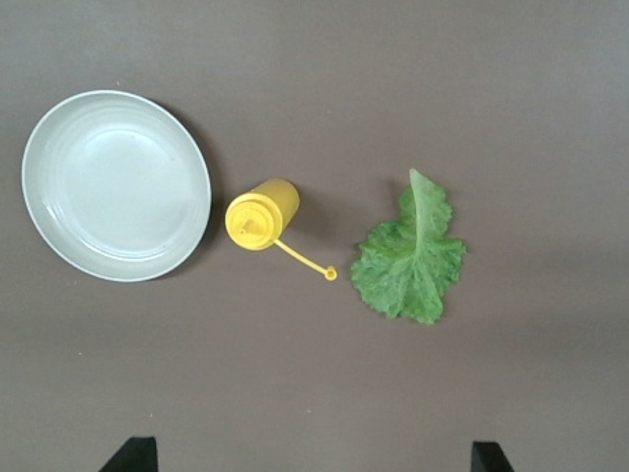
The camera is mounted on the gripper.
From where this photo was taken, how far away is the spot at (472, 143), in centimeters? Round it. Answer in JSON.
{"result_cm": 55}

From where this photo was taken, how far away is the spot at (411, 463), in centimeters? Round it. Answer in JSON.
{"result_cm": 64}

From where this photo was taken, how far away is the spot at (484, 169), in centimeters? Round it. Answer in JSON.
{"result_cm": 55}

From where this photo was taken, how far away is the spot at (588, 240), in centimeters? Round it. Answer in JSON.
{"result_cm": 56}

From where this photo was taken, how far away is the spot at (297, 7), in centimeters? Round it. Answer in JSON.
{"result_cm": 54}

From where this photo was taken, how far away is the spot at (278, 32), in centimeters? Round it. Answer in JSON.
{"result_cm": 55}

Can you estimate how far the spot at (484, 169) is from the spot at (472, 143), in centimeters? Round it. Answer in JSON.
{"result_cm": 3}

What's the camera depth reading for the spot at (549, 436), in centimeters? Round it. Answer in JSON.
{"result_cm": 61}

